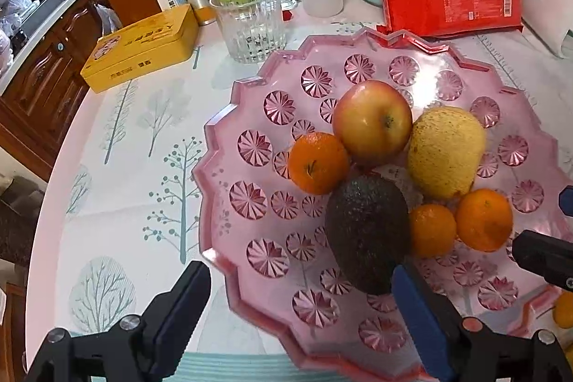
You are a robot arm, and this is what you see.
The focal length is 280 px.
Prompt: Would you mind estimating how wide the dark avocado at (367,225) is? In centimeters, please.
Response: 5.2 cm

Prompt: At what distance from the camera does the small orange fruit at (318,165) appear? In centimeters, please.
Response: 19.2 cm

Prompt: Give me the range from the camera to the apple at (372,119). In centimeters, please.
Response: 19.2 cm

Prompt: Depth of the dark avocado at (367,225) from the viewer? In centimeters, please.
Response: 16.1 cm

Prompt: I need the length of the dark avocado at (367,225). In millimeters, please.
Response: 75 mm

